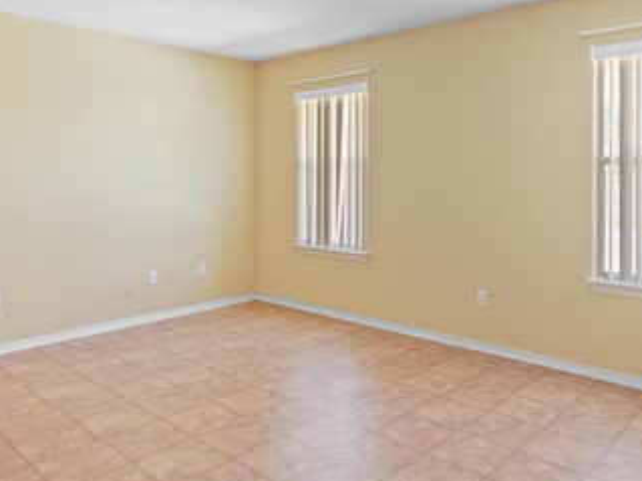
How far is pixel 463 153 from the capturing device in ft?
13.9

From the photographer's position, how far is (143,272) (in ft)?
17.0

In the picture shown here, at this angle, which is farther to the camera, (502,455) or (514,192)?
(514,192)

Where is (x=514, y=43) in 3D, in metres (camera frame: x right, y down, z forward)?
(1.41, -1.44, 3.83)

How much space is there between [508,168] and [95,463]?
3.09 m

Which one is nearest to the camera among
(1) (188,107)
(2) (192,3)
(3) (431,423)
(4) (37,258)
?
(3) (431,423)

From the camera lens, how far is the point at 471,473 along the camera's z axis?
259 centimetres

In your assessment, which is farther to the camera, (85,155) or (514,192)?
(85,155)

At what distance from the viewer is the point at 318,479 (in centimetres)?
259

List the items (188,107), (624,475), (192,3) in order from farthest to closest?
(188,107) → (192,3) → (624,475)

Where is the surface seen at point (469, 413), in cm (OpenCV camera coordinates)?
(84, 94, 322)

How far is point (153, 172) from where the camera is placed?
5174 mm

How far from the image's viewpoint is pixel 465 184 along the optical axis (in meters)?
4.24

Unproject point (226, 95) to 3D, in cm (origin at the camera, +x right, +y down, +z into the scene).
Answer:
(-96, -151, 566)

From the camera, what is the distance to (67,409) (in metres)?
3.39

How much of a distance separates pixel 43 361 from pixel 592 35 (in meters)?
4.41

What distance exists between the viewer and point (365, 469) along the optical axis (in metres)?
2.66

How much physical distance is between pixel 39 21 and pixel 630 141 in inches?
173

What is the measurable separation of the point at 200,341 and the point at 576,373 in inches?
111

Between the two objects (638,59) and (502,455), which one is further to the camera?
(638,59)

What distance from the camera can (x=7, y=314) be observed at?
442 centimetres

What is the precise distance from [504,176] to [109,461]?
300 cm

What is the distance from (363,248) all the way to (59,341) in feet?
8.50
